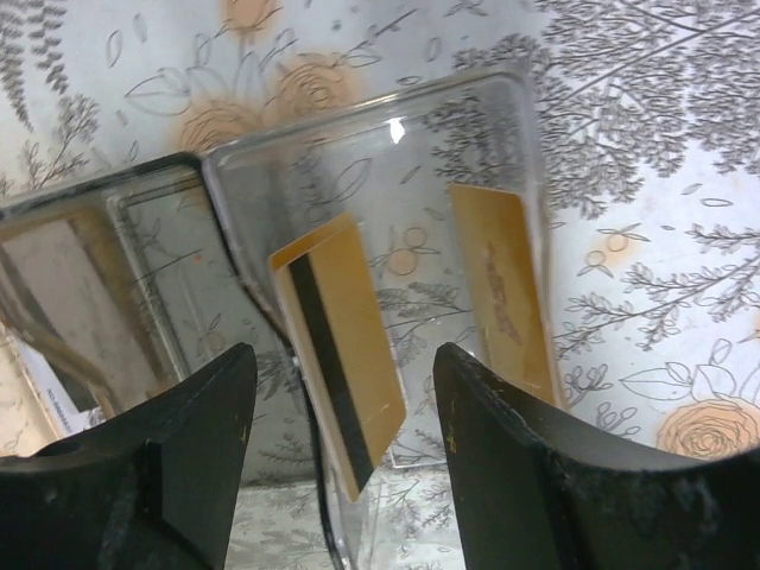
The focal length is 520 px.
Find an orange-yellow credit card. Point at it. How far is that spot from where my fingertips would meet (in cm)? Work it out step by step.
Where the fingertips would meet: at (344, 354), depth ≈ 14.9 cm
Orange-yellow credit card: at (318, 266), depth ≈ 16.6 cm
Forward = object depth - fingertip depth = 16.6 - 14.9 = 1.7 cm
Right of the fingertips ≈ -0.8 cm
Down from the fingertips ≈ -2.6 cm
Total distance = sqrt(forward^2 + right^2 + down^2) = sqrt(1.7^2 + (-0.8)^2 + (-2.6)^2) = 3.2 cm
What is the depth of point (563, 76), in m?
0.168
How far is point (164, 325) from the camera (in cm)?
22.5
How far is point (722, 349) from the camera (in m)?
0.189
